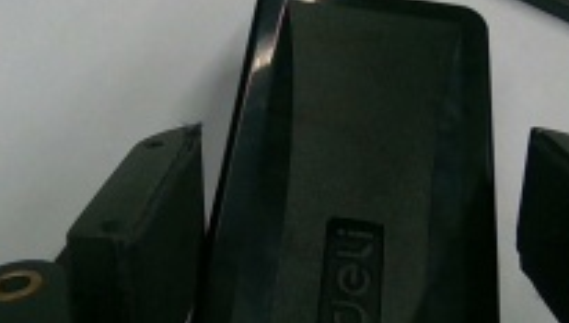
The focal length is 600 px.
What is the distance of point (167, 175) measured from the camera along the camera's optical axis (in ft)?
0.27

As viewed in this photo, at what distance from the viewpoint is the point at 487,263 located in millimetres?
91

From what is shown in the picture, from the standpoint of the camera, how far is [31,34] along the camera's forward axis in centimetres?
15.4

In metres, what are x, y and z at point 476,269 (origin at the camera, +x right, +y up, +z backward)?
(0.029, -0.016, -0.090)

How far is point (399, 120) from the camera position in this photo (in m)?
0.10

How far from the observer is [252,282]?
0.09 meters

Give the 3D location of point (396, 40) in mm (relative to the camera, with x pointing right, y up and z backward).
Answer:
(20, 22, -107)

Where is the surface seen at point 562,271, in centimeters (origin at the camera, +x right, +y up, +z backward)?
(3.8, -1.5, -8.1)

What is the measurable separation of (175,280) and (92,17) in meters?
0.10

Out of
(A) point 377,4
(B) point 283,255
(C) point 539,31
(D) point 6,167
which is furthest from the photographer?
(C) point 539,31

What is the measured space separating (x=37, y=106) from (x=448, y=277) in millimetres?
105

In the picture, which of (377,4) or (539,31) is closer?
(377,4)

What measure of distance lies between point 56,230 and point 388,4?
0.278ft

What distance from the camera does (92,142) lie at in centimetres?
14.2

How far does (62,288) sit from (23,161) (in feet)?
0.28

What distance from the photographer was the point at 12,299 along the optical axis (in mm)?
62

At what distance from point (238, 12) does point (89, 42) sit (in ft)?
0.13

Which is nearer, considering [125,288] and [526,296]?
[125,288]

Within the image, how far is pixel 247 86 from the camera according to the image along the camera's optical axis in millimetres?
102

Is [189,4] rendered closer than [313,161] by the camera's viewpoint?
No

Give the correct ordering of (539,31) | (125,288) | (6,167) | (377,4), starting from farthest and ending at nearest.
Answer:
(539,31) → (6,167) → (377,4) → (125,288)

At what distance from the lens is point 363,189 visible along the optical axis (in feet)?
0.31

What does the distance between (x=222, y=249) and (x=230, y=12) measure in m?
0.09
